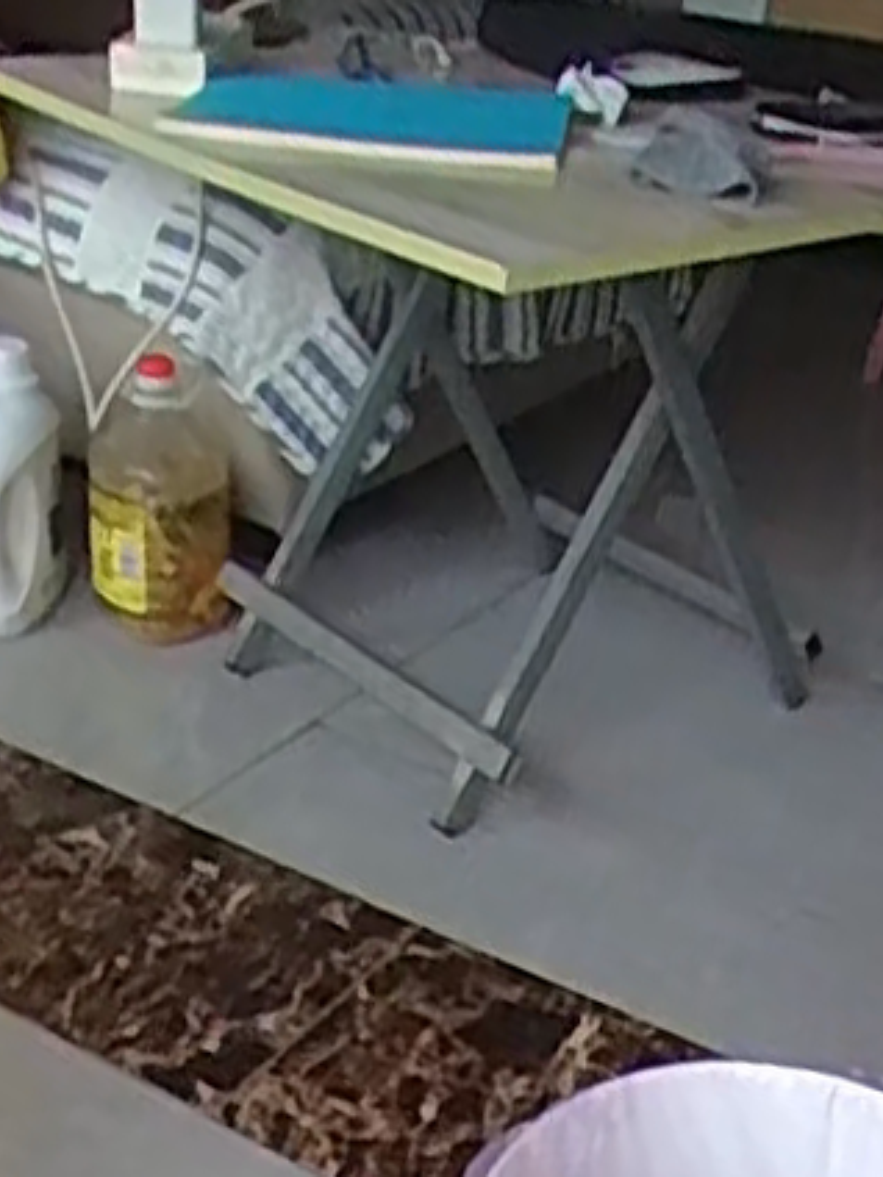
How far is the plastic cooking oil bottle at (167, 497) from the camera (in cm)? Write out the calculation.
Endpoints: (160, 351), (158, 642)
Physical size ≈ 28.2 cm
Apparent size = sqrt((160 - 158)^2 + (642 - 351)^2) = 291 px
Focal length ≈ 1640 px
Depth = focal length * physical size / apparent size = 1640 * 28.2 / 291 = 158.9 cm
